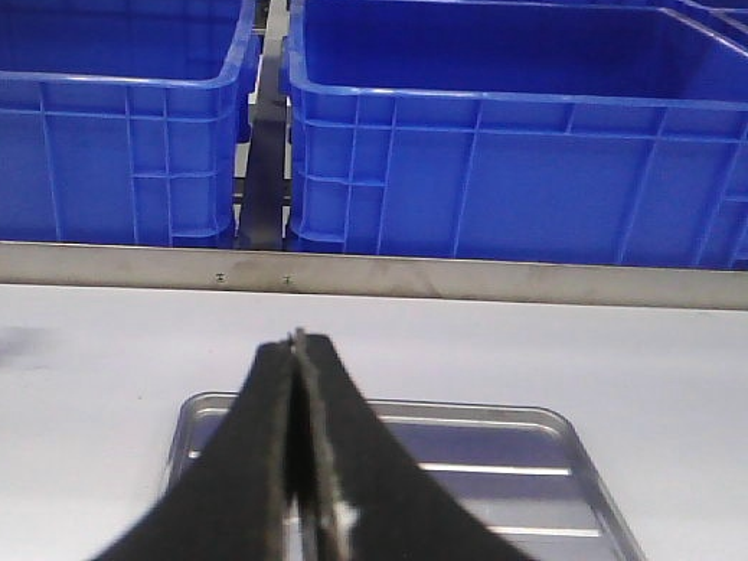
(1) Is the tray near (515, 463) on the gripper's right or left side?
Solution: right
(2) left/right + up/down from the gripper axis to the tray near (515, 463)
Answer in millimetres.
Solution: 130 millimetres right / 213 millimetres down
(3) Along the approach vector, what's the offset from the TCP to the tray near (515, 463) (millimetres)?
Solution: 227 millimetres
